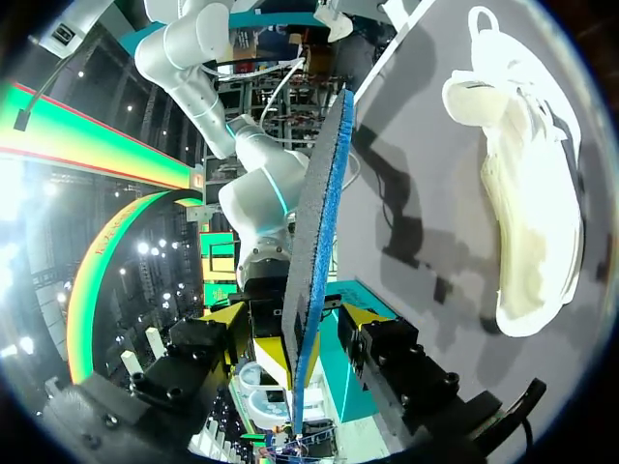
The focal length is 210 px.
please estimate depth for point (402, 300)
0.397m
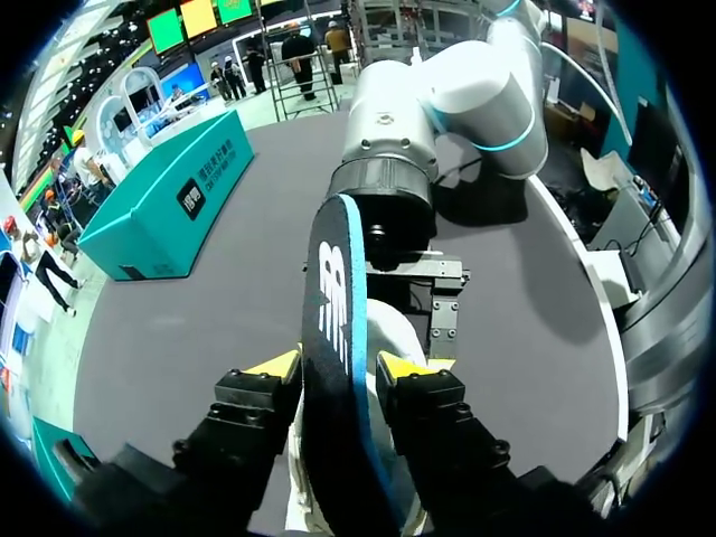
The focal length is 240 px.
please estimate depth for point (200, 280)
0.299m
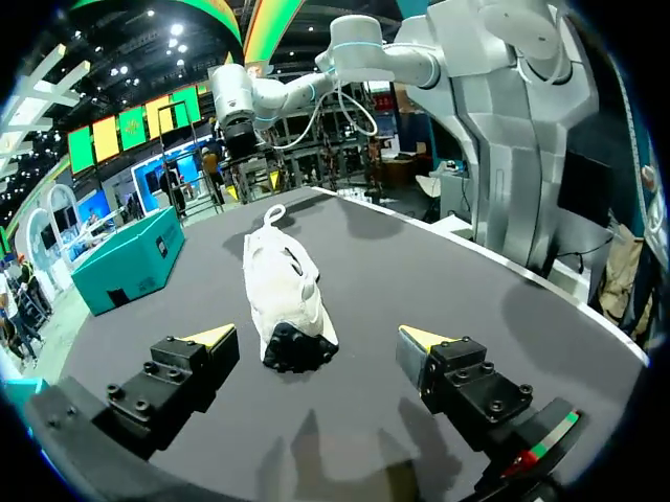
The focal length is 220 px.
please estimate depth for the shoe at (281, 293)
0.188m
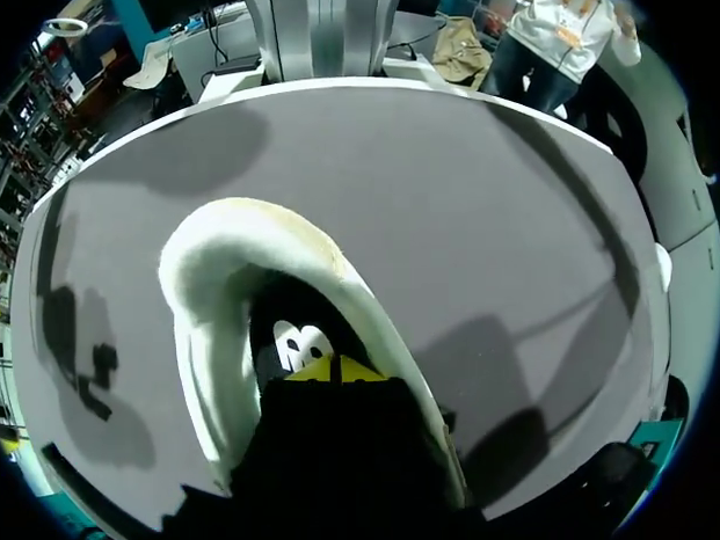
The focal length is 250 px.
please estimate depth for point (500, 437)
0.141m
